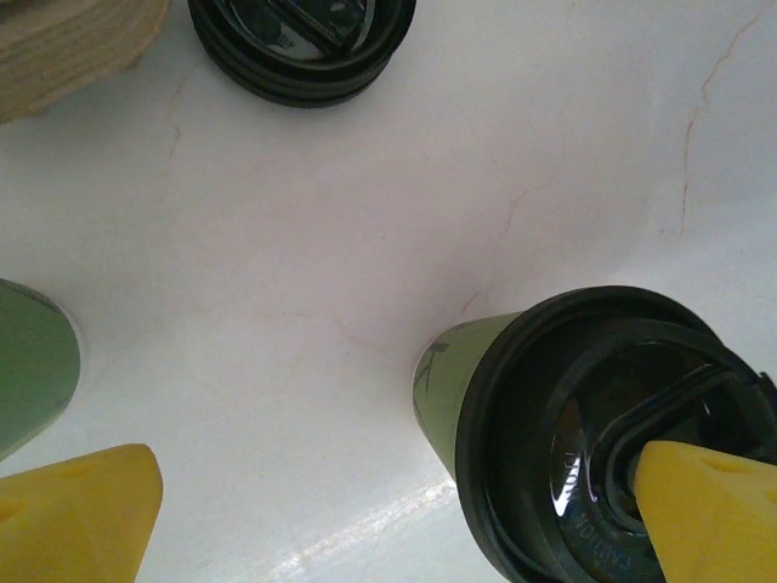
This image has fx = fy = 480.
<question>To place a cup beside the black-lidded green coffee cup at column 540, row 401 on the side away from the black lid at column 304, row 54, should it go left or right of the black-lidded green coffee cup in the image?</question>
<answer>right</answer>
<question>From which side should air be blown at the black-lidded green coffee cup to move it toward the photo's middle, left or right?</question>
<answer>right</answer>
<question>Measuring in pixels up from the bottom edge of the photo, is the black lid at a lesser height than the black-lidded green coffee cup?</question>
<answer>no</answer>
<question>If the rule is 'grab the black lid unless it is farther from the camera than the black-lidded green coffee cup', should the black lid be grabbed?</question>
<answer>no</answer>
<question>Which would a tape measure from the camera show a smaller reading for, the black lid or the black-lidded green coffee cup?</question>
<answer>the black-lidded green coffee cup</answer>
